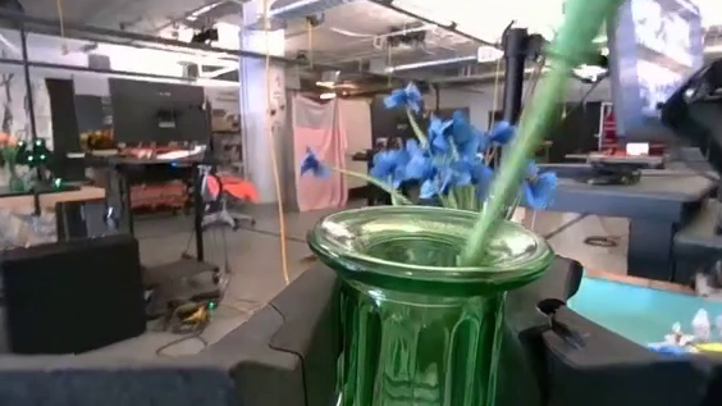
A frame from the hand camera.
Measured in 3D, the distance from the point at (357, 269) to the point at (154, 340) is 273.1 centimeters.
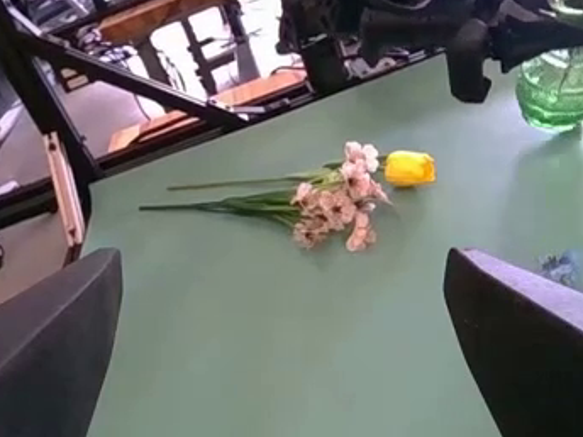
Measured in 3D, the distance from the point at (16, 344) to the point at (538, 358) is 7.2 centimeters.
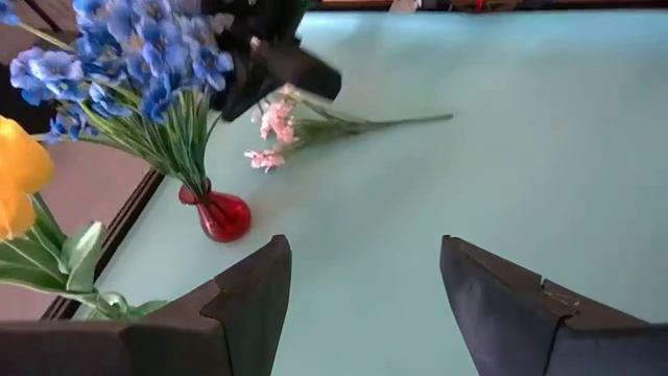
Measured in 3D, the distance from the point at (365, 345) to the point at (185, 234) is 30.8 centimeters.
